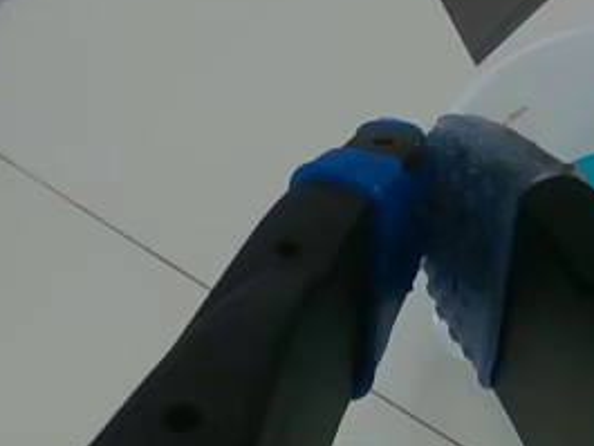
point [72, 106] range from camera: 0.421m.
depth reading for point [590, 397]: 0.090m.
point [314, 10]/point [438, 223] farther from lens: Point [314, 10].
